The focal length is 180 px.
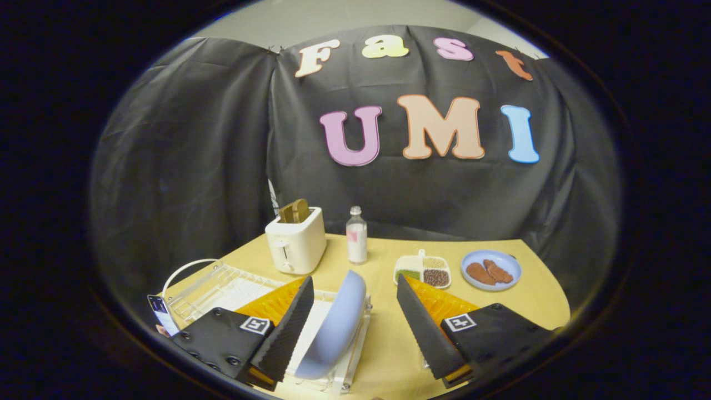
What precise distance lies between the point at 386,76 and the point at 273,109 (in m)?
0.637

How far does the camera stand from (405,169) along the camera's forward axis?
745 mm

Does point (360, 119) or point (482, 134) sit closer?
point (482, 134)

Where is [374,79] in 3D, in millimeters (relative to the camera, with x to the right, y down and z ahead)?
(68, -681, 643)

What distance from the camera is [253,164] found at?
31.38 inches

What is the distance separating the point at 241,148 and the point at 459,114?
3.316 ft

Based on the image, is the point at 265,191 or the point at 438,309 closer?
the point at 438,309

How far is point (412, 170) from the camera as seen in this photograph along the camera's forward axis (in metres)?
0.735

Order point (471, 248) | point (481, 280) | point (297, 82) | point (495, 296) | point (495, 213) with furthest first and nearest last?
point (297, 82), point (495, 213), point (471, 248), point (481, 280), point (495, 296)

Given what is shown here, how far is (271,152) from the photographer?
872mm

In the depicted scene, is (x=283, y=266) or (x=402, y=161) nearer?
(x=283, y=266)

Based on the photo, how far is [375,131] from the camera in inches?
28.64

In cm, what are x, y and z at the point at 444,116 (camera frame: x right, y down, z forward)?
(35.3, -43.3, 61.2)

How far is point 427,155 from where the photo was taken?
694mm

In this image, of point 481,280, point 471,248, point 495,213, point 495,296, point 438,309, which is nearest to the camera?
point 438,309

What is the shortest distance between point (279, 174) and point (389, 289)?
828 millimetres

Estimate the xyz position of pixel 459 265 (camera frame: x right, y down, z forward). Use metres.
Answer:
(0.304, 0.206, 0.469)

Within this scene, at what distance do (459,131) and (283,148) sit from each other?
0.850 m

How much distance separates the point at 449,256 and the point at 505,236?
375mm

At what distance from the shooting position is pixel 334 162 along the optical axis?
0.839 meters

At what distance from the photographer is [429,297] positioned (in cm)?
10.4

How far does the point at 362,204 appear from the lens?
0.858 metres

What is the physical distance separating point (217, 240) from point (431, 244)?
90.1 centimetres
